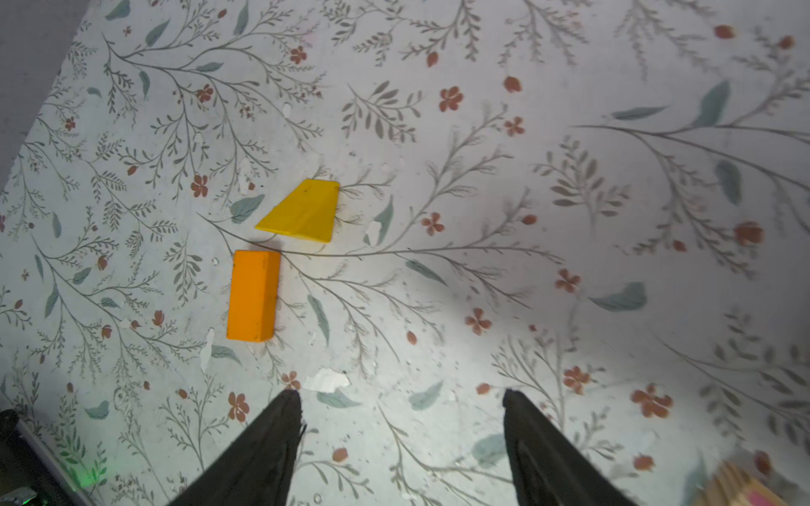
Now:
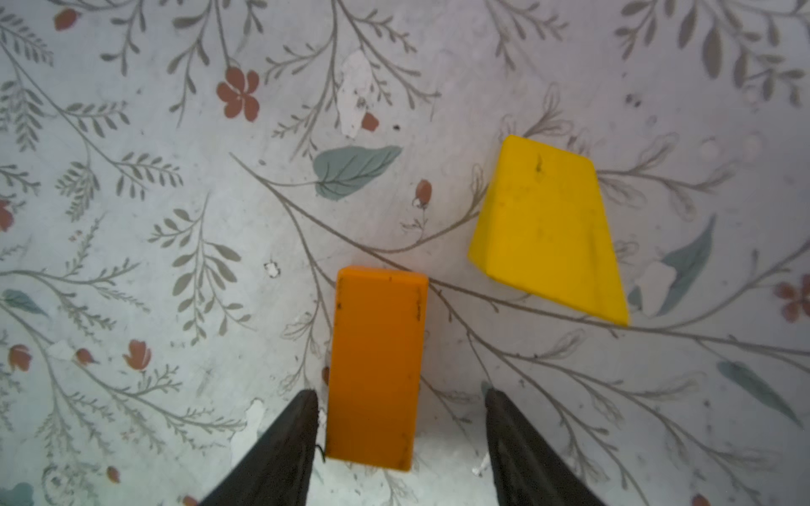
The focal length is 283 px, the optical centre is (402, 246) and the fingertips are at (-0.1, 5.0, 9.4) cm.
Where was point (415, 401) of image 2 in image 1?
[272, 309]
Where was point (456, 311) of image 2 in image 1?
[293, 263]
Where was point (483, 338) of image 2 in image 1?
[305, 273]
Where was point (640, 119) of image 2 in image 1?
[356, 161]
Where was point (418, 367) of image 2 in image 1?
[276, 293]
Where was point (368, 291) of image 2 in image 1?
[244, 258]
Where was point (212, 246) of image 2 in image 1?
[190, 256]
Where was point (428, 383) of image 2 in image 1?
[284, 301]
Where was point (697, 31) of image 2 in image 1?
[372, 121]
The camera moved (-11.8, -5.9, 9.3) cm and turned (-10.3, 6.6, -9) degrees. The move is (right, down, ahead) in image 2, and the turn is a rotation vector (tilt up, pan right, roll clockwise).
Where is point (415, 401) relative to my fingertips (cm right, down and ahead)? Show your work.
Same point in image 1: (272, 309)
Lens distortion: small
Corrected for the turn = (272, 309) rotated by (10.3, -6.6, 9) degrees = (228, 235)
Parallax in x = 228 - 415 = -187 px
Pixels from centre = 228 - 402 = -174 px
Depth = (focal length * move right - pixels from centre * move ahead) / parallax = (283 * (-11.8) - (-174) * 9.3) / (-187) = (-3339.4 - (-1618.2)) / (-187) = -1721.2 / (-187) = 9.2 cm
Right of the camera ≈ 0.4 cm
Down from the camera ≈ 4.7 cm
From the fingertips = (right, down, depth) - fingertips = (0.4, 4.7, 9.2) - (-0.1, 5.0, 9.4) = (0.5, -0.3, -0.2) cm
Between the fingers? yes
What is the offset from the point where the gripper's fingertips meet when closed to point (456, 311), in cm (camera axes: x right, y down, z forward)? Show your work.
Same point in image 1: (293, 263)
Lens distortion: small
Corrected for the turn = (293, 263) rotated by (10.3, -6.6, 9) degrees = (255, 190)
Parallax in x = 255 - 456 = -201 px
Pixels from centre = 255 - 402 = -147 px
Depth = (focal length * move right - pixels from centre * move ahead) / parallax = (283 * (-11.8) - (-147) * 9.3) / (-201) = (-3339.4 - (-1367.1)) / (-201) = -1972.3 / (-201) = 9.8 cm
Right of the camera ≈ 1.9 cm
Down from the camera ≈ 2.1 cm
From the fingertips = (right, down, depth) - fingertips = (1.9, 2.1, 9.8) - (-0.1, 5.0, 9.4) = (2.0, -2.9, 0.4) cm
Between the fingers? no
